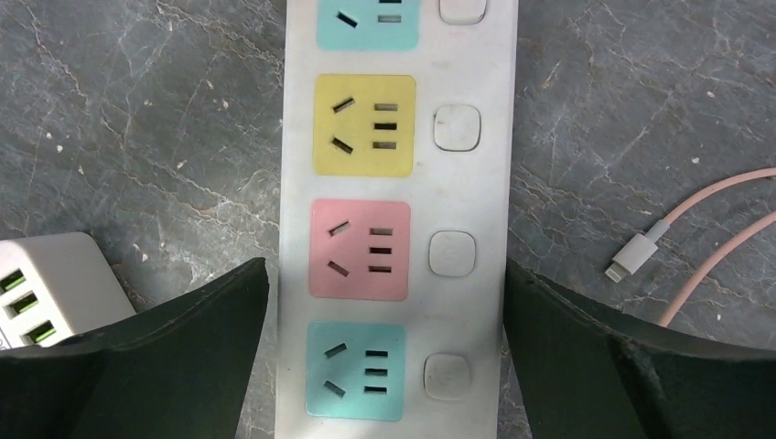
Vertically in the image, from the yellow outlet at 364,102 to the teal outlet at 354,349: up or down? down
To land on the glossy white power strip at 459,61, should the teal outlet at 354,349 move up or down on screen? up
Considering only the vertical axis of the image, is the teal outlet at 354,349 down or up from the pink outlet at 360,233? down
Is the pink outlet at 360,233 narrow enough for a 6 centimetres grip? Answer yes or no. yes
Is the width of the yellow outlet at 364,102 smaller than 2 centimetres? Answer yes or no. no
